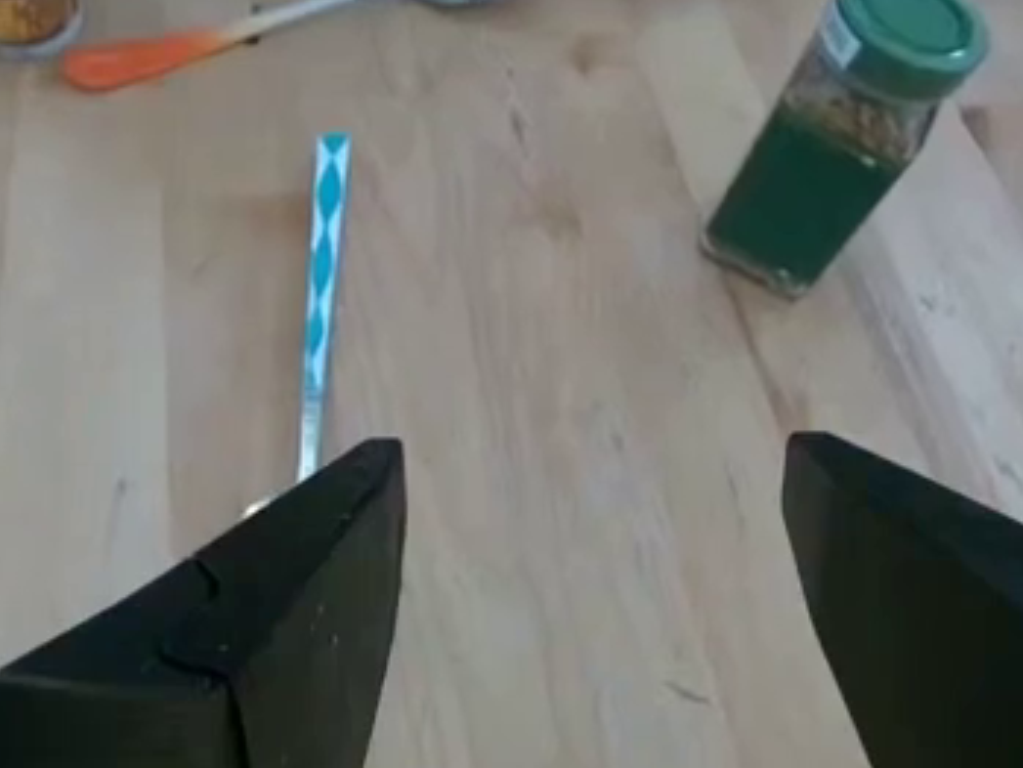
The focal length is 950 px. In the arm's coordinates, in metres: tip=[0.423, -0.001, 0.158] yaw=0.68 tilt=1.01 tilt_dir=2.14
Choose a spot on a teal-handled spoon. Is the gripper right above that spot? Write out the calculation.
Teal-handled spoon: at (323, 291)
Spot straight below the gripper: (432, 758)
Gap right in the picture: about -0.041 m
Gap up in the picture: about 0.129 m
Picture right, in the arm's axes = (cos(yaw), sin(yaw)) = (cos(0.68), sin(0.68)) = (0.778, 0.629)
Picture up, in the arm's axes = (-sin(yaw), cos(yaw)) = (-0.629, 0.778)
Move = gap right * picture right + gap up * picture up = -0.041 * (0.778, 0.629) + 0.129 * (-0.629, 0.778) = (-0.113, 0.075) m
Target = tip + move = (0.423, -0.001) + (-0.113, 0.075) = (0.310, 0.074) m
Length of the move = sqrt((-0.113)^2 + 0.075^2) = 0.136 m
Lined up (within 0.02 m)? 0.136 >= 0.02, so no
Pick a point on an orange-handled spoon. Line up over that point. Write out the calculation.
Orange-handled spoon: at (303, 10)
Spot straight below the gripper: (432, 758)
Gap right in the picture: about -0.064 m
Gap up in the picture: about 0.258 m
Picture right, in the arm's axes = (cos(yaw), sin(yaw)) = (cos(0.68), sin(0.68)) = (0.778, 0.629)
Picture up, in the arm's axes = (-sin(yaw), cos(yaw)) = (-0.629, 0.778)
Move = gap right * picture right + gap up * picture up = -0.064 * (0.778, 0.629) + 0.258 * (-0.629, 0.778) = (-0.212, 0.160) m
Target = tip + move = (0.423, -0.001) + (-0.212, 0.160) = (0.211, 0.159) m
Length of the move = sqrt((-0.212)^2 + 0.160^2) = 0.266 m
Lined up to begin with (within 0.02 m)? 0.266 >= 0.02, so no
